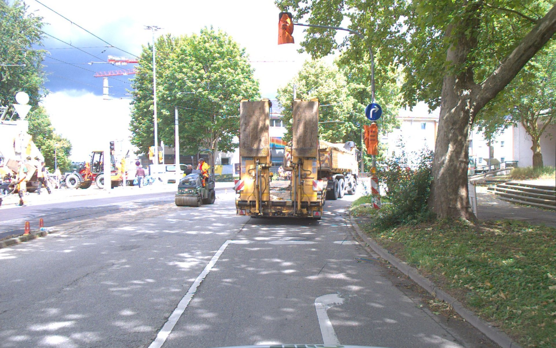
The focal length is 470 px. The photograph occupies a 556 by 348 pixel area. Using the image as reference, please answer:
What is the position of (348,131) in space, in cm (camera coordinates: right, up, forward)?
(838, 478, 5971)

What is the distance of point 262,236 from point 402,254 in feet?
13.5

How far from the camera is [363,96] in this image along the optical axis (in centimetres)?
6407

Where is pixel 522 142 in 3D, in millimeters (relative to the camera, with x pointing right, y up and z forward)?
(18547, 2126, 36124)

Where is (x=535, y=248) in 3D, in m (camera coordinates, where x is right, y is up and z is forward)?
(4.00, -1.17, 7.39)

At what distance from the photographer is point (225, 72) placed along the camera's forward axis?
1689 inches

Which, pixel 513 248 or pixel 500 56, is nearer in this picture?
pixel 513 248

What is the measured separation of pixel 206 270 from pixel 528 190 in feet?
56.4

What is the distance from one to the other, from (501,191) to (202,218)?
1387 cm

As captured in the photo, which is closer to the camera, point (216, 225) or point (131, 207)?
point (216, 225)

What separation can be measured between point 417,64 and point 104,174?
25.6 meters

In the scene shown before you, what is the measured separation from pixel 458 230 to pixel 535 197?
1054 centimetres

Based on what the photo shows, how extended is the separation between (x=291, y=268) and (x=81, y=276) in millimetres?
3166

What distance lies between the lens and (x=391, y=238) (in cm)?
961

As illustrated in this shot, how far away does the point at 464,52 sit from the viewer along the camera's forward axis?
1026 centimetres

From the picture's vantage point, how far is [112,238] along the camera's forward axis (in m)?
10.6

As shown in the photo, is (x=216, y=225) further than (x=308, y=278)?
Yes

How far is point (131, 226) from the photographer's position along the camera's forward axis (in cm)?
1297

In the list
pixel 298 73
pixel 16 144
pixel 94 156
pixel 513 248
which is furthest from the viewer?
pixel 298 73

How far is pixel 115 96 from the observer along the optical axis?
2897 cm

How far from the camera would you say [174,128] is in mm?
44222

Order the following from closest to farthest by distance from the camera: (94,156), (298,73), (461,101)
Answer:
(461,101)
(94,156)
(298,73)

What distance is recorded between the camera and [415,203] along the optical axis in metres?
10.4
